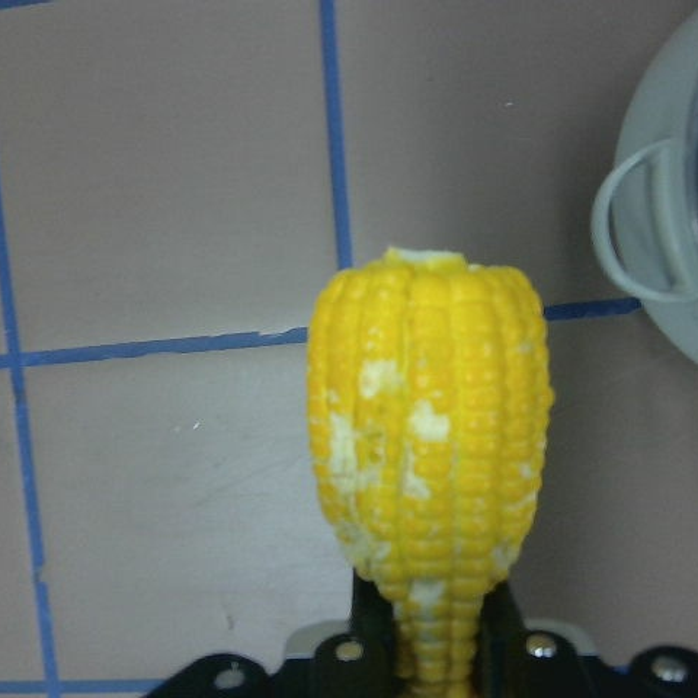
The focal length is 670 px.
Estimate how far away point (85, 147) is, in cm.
43.6
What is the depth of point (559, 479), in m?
0.42
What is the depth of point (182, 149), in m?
0.43
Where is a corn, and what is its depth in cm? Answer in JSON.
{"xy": [431, 393], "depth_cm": 11.5}
